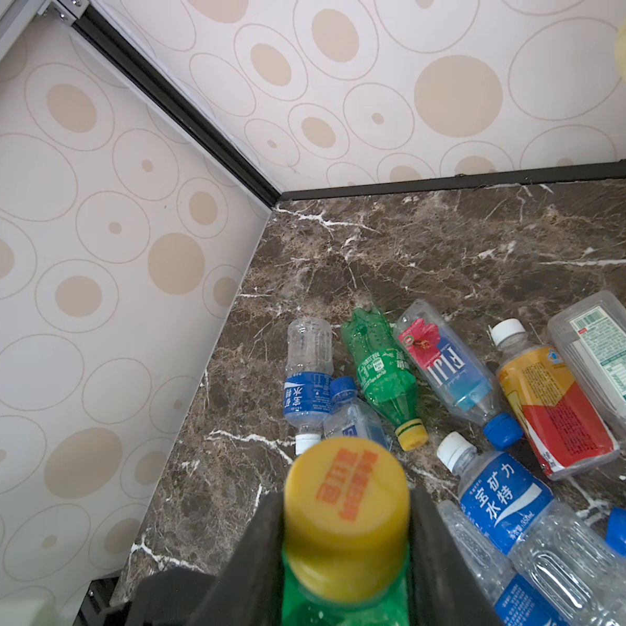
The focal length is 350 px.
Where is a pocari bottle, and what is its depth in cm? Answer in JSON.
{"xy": [599, 592], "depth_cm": 23.1}
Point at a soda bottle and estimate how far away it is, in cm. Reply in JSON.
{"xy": [387, 381], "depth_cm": 37.8}
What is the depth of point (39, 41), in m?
0.460
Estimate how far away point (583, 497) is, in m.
0.299
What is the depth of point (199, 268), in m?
0.672
